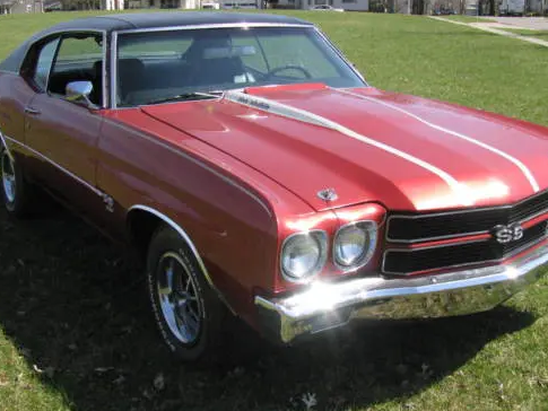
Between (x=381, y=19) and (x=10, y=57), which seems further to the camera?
(x=381, y=19)

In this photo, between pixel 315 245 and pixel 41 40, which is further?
pixel 41 40

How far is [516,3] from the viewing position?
226ft

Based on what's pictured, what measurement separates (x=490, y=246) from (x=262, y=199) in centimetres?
106

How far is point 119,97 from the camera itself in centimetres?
418

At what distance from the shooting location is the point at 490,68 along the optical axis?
57.8 feet

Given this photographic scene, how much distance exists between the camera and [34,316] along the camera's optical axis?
421 centimetres

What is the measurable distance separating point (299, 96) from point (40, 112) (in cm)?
185

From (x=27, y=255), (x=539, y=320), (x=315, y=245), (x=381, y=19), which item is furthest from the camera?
(x=381, y=19)

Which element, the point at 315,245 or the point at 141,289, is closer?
the point at 315,245

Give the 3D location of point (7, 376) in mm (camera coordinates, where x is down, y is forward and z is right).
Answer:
(848, 3538, -1321)

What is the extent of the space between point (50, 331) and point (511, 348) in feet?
8.29

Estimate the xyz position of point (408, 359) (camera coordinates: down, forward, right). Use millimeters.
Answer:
(788, 3640, 687)

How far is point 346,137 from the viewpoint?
3500mm

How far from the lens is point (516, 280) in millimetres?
3147

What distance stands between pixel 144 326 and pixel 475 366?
181 centimetres

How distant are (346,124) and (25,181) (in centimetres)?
292

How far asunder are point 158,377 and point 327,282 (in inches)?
44.3

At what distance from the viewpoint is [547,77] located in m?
15.7

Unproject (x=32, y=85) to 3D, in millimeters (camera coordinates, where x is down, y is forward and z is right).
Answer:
(-888, 5289, -1784)

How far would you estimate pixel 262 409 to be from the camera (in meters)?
3.24

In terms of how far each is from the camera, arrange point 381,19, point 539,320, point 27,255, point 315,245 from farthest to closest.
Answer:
point 381,19 > point 27,255 > point 539,320 > point 315,245

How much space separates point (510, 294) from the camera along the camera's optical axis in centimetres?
322
